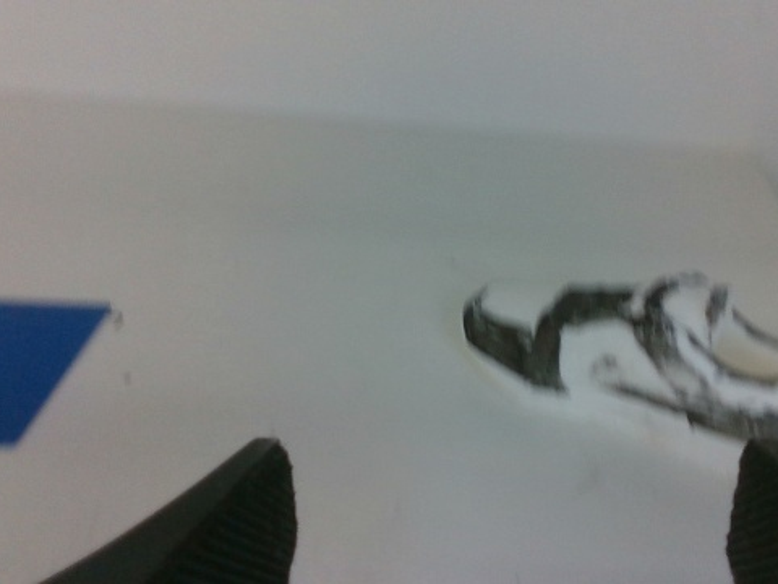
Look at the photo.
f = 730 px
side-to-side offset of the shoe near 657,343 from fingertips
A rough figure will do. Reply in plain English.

It comes to 0.06 m right.

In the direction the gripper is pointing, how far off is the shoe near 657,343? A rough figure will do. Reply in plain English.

Around 0.17 m forward.

